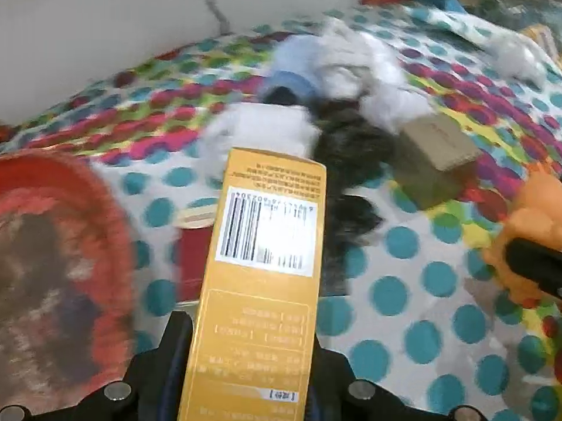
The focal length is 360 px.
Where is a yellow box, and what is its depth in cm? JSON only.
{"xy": [246, 384], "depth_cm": 8.0}
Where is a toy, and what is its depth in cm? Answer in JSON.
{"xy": [545, 215], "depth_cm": 12.9}
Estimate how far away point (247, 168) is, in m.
0.101
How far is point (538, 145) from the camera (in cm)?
24.0
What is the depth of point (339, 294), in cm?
20.1
